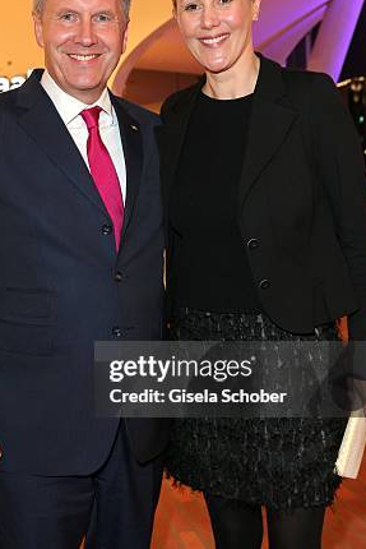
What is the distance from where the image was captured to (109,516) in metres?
1.92

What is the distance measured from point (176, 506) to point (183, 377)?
2.16 meters

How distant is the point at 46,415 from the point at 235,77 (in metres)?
0.99

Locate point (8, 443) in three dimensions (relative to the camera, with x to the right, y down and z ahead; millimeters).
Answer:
(-412, 398, 1816)

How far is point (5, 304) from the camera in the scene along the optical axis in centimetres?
178

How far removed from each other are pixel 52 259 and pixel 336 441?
2.77 feet

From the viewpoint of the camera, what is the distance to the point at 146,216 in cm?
190

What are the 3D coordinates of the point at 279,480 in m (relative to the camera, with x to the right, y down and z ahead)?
(0.24, 0.51, 1.92)

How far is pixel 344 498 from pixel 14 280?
2.81 m

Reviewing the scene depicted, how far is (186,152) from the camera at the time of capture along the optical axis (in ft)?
6.65

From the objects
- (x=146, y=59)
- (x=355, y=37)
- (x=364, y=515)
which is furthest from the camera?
(x=355, y=37)

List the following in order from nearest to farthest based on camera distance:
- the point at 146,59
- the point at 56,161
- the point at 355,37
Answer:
the point at 56,161
the point at 146,59
the point at 355,37

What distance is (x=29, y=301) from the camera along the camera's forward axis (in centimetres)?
176

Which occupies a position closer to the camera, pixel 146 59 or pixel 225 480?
pixel 225 480

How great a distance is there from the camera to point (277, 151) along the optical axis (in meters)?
1.91

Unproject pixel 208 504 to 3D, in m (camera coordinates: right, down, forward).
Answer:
(0.07, 0.61, 2.08)

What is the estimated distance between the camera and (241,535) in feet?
6.57

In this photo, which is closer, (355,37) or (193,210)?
(193,210)

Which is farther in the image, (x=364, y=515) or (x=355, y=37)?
(x=355, y=37)

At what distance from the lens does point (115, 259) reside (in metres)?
1.79

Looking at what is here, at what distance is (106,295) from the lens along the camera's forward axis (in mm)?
1797

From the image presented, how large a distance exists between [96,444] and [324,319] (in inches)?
25.0

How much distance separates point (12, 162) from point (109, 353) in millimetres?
501
